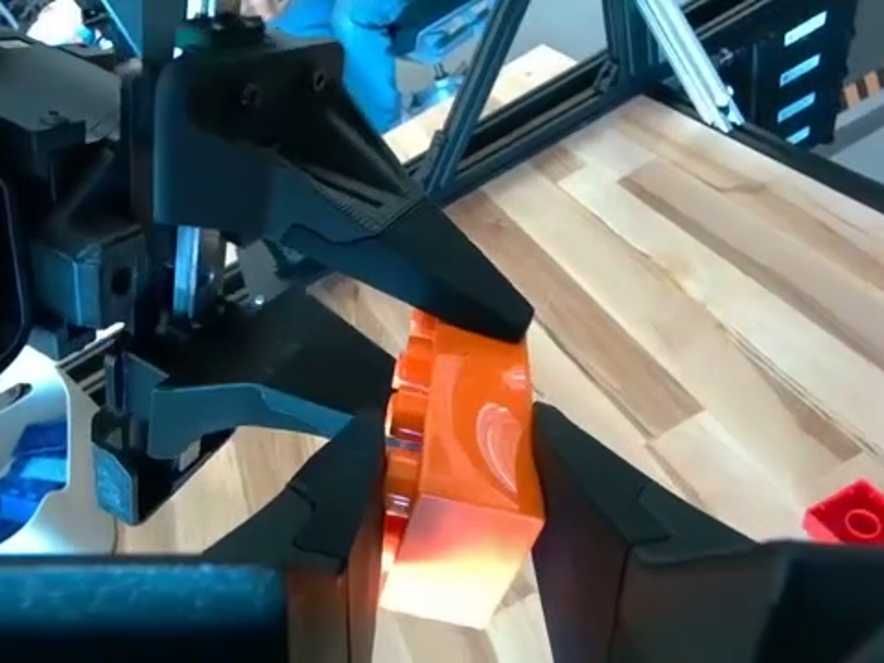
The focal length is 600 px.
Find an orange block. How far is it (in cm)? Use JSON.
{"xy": [465, 514], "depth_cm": 8.7}
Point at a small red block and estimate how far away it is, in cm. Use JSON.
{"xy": [855, 516], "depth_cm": 26.8}
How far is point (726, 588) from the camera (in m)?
0.044
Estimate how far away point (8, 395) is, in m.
0.527
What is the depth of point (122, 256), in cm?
13.0
